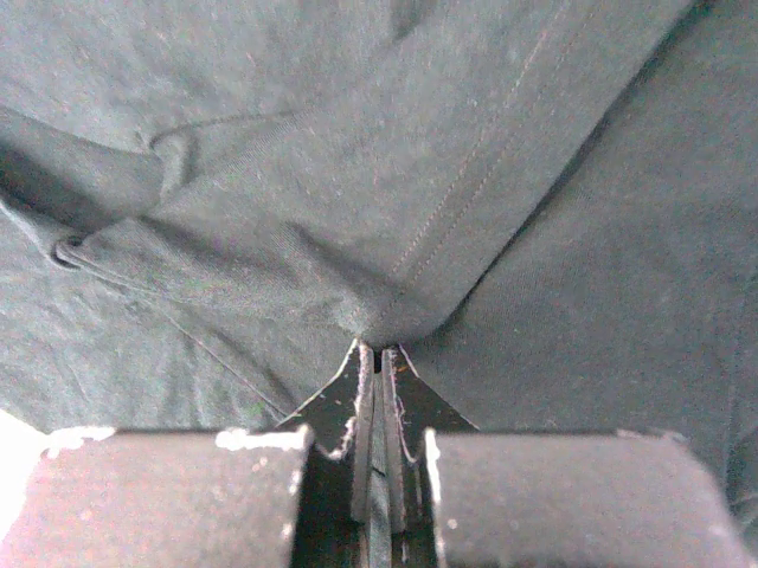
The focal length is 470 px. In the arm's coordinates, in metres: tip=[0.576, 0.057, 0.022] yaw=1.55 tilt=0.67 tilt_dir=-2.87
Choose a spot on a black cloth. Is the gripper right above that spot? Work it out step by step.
Black cloth: at (297, 178)
Where the gripper would land: (380, 345)
Offset right in the picture ~ -0.024 m
Offset up in the picture ~ 0.054 m
Picture right, in the arm's axes = (cos(yaw), sin(yaw)) = (cos(1.55), sin(1.55)) = (0.021, 1.000)
Picture up, in the arm's axes = (-sin(yaw), cos(yaw)) = (-1.000, 0.021)
Move = offset right * picture right + offset up * picture up = -0.024 * (0.021, 1.000) + 0.054 * (-1.000, 0.021) = (-0.055, -0.023) m
New position = tip + move = (0.576, 0.057) + (-0.055, -0.023) = (0.521, 0.034) m
Length of the move = sqrt((-0.055)**2 + (-0.023)**2) = 0.060 m
Lined up (within 0.02 m)? 0.060 >= 0.02, so no
